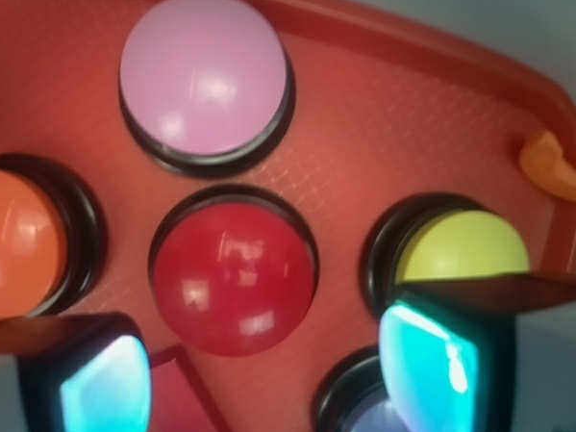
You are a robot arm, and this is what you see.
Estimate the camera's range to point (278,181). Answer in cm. 16.9cm
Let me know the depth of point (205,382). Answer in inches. 6.8in
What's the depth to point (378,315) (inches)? 6.8in
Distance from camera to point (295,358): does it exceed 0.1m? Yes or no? Yes
